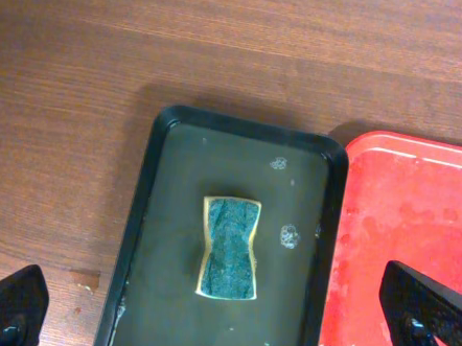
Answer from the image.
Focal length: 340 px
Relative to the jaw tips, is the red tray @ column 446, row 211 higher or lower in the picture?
Higher
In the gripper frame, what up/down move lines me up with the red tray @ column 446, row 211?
Down: 5 inches
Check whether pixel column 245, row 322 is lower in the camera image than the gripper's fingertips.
Yes
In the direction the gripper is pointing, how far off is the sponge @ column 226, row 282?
6 inches
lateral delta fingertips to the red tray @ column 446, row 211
Right: 9 inches
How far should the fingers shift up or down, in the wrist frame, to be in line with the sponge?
Down: 6 inches
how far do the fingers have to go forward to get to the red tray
9 inches
